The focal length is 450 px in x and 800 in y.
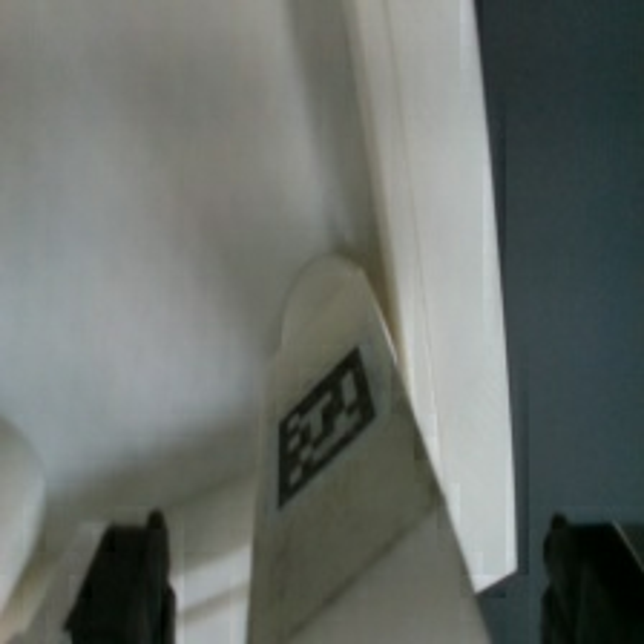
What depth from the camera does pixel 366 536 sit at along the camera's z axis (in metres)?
0.063

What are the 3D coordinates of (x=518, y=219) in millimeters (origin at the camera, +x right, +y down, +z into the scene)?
(63, -18, 149)

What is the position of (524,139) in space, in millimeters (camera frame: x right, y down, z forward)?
(63, -32, 144)

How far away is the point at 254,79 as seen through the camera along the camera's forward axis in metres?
0.131

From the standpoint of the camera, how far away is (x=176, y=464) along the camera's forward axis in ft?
0.491

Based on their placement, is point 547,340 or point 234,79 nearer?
point 234,79

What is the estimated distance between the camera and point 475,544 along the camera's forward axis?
136mm

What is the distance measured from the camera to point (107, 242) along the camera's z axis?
0.445 ft

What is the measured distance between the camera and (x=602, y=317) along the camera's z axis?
0.158 metres

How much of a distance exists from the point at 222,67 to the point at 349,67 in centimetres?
3.6

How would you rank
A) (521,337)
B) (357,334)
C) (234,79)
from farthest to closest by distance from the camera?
(521,337) → (234,79) → (357,334)

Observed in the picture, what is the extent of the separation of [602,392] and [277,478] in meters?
0.133

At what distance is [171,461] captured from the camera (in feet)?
0.489

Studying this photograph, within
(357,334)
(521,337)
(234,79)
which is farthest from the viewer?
(521,337)

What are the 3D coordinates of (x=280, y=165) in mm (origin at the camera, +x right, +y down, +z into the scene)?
(-14, -26, 136)

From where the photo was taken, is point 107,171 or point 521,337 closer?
point 107,171

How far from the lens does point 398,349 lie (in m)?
0.124

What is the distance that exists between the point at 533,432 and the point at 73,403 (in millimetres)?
155

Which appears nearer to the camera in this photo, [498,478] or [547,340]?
[498,478]

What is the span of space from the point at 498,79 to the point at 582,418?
0.077 meters

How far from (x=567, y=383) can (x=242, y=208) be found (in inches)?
4.63

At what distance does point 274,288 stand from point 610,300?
0.378 ft

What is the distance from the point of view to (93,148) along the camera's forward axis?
13.1 cm
